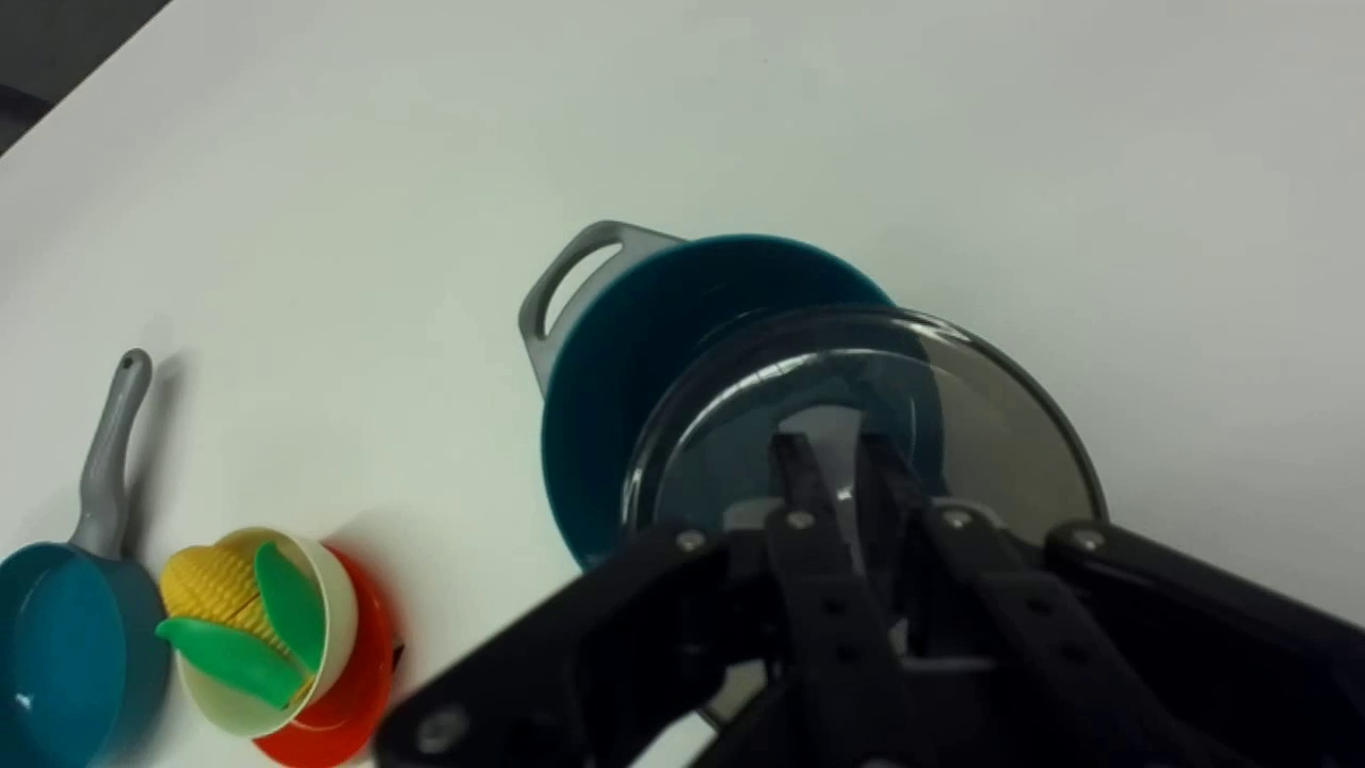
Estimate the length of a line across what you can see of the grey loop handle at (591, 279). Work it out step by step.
Actual span ≈ 5.1 cm
Edges: (525, 352), (641, 226)
Span in the image = √((641 - 525)² + (352 - 226)²) = 171 px
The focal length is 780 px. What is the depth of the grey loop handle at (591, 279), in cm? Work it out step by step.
Depth = focal length × actual span / span in the image = 780 × 5.1 / 171 = 23.3 cm
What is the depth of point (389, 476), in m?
0.34
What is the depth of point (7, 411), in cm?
43.5
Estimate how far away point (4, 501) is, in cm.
42.9
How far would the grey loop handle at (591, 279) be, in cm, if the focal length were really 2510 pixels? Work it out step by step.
Depth = focal length × actual span / span in the image = 2510 × 5.1 / 171 = 74.9 cm
